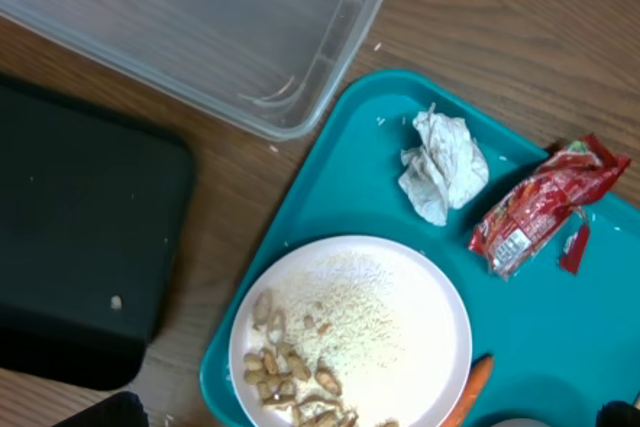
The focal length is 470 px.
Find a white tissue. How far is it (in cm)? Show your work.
Position in the image: (446, 177)
Edges: (406, 193), (469, 133)
Size in pixels = √((469 - 406)² + (193 - 133)²) = 87 px
Physical size ≈ 6.1 cm
Distance from the camera = focal length × physical size / size in pixels = 470 × 6.1 / 87 = 33.0 cm
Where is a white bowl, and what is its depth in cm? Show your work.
Position in the image: (430, 287)
Edges: (229, 351), (471, 351)
Size in pixels = 471 - 229 = 242 px
Physical size ≈ 18.7 cm
Distance from the camera = focal length × physical size / size in pixels = 470 × 18.7 / 242 = 36.3 cm
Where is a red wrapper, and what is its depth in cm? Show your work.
Position in the image: (568, 184)
Edges: (501, 275), (614, 155)
Size in pixels = √((614 - 501)² + (275 - 155)²) = 165 px
Physical size ≈ 12.0 cm
Distance from the camera = focal length × physical size / size in pixels = 470 × 12.0 / 165 = 34.2 cm
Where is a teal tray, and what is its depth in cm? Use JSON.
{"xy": [571, 330], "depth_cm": 40.1}
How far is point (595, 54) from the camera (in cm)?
36.8
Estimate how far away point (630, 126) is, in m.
0.38
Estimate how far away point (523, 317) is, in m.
0.39
